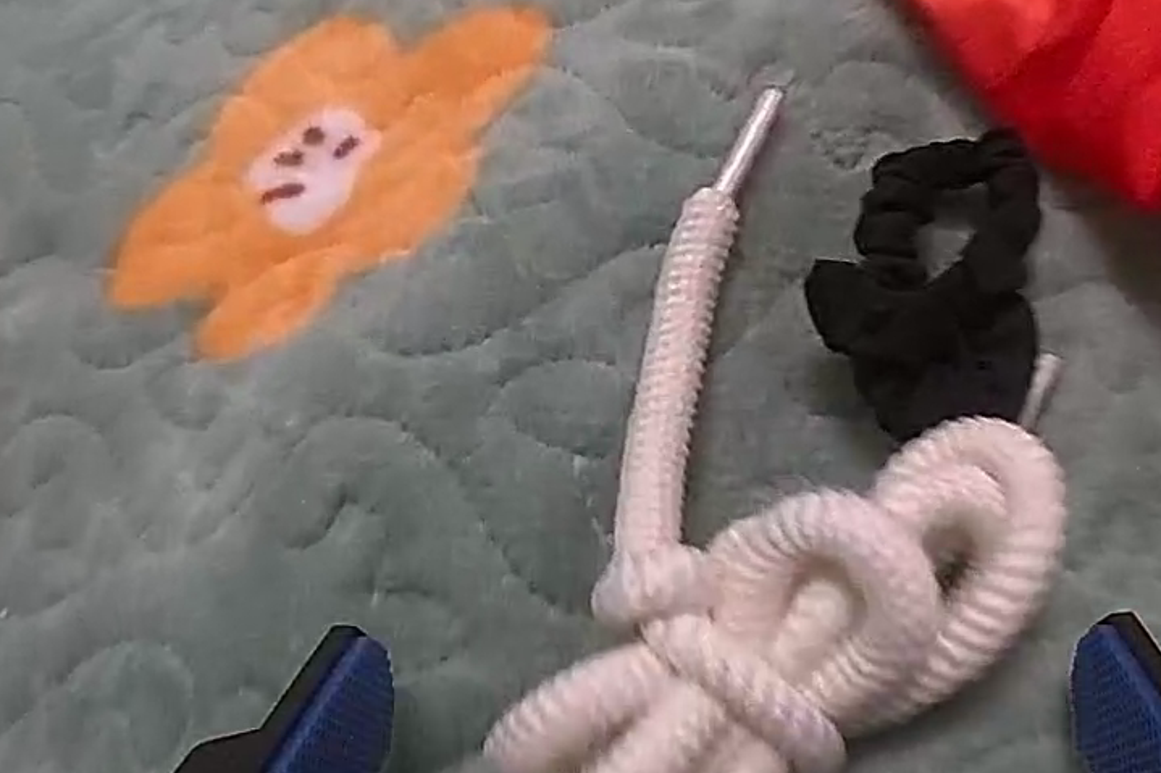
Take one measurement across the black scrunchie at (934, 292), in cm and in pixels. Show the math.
Real size ~ 3.1 cm
Edges: (810, 316), (1030, 269)
Size in the image = sqrt((1030 - 810)**2 + (316 - 269)**2) = 225 px
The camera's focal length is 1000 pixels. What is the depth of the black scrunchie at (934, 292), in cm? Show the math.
Distance = focal length * real size / size in the image = 1000 * 3.1 / 225 = 13.8 cm
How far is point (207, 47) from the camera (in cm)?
17.1
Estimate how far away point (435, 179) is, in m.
0.15
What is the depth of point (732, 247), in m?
0.14
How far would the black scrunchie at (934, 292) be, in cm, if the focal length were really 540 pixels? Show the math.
Distance = focal length * real size / size in the image = 540 * 3.1 / 225 = 7.4 cm
